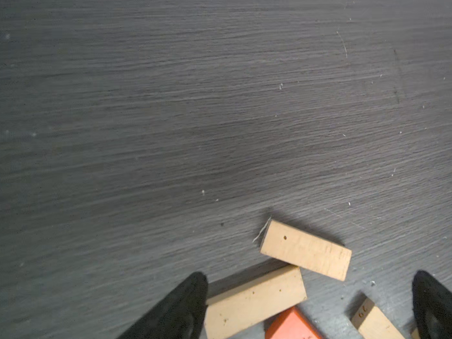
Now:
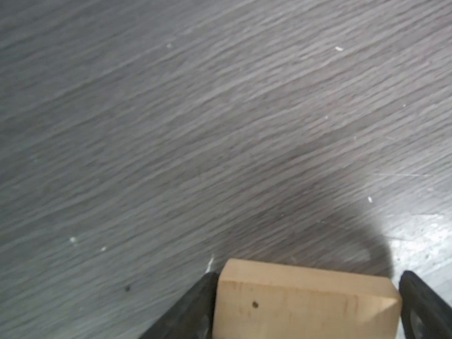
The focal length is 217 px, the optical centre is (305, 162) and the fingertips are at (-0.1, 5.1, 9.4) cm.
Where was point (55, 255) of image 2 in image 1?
[190, 198]
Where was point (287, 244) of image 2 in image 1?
[308, 217]
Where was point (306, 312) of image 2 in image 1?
[308, 247]
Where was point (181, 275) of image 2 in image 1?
[252, 223]
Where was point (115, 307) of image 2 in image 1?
[212, 234]
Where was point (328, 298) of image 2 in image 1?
[319, 242]
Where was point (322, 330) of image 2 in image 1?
[313, 258]
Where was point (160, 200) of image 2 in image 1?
[253, 181]
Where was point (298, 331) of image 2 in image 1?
[302, 256]
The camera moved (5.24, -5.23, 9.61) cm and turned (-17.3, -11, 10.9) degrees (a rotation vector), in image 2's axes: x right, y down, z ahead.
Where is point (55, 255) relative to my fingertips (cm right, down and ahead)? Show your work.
Same point in image 1: (190, 198)
Lens distortion: small
Corrected for the turn = (190, 198) rotated by (17.3, 11, -10.9) degrees = (242, 147)
Shift in x = 242 - 55 = 187 px
Pixels from centre = 242 - 305 = -63 px
Depth = (focal length * move right - pixels from centre * move ahead) / shift = (217 * 5.24 - (-63) * 9.61) / 187 = (1137.08 - (-605.43)) / 187 = 1742.51 / 187 = 9.3 cm
Right of the camera ~ -10.8 cm
Down from the camera ~ 3.8 cm
Offset = (right, down, depth) - fingertips = (-10.8, 3.8, 9.3) - (-0.1, 5.1, 9.4) = (-10.7, -1.3, -0.1) cm
If I closed now, would that point be between the fingertips? no
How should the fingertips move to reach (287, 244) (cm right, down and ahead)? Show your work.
Same point in image 1: (308, 217)
Lens distortion: small
Corrected for the turn = (308, 217) rotated by (17.3, 11, -10.9) degrees = (354, 145)
Shift in y = 145 - 244 = -99 px
Pixels from centre = 145 - 162 = -17 px
Depth = (focal length * move down - pixels from centre * move ahead) / shift = (217 * (-5.23) - (-17) * 9.61) / (-99) = (-1134.91 - (-163.37)) / (-99) = -971.54 / (-99) = 9.8 cm
Right of the camera ~ -0.8 cm
Down from the camera ~ 3.5 cm
Offset = (right, down, depth) - fingertips = (-0.8, 3.5, 9.8) - (-0.1, 5.1, 9.4) = (-0.7, -1.6, 0.4) cm
If I closed now, would that point be between the fingertips? maybe
